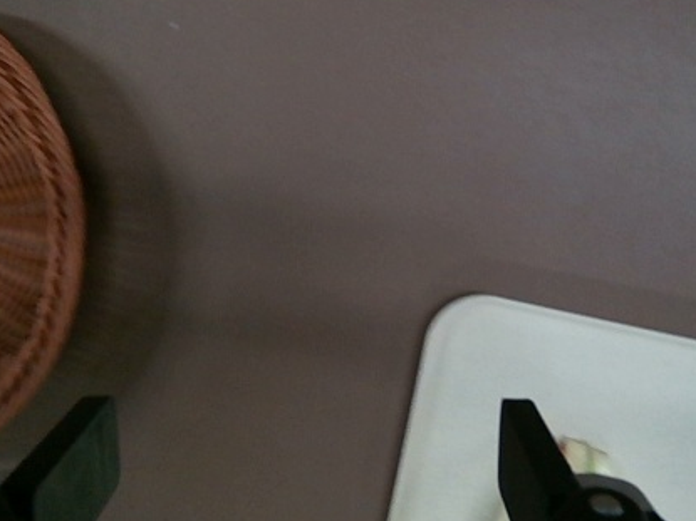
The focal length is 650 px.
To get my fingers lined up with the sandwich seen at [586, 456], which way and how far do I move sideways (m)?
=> 0.144 metres right
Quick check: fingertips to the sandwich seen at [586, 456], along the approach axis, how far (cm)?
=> about 19.4 centimetres
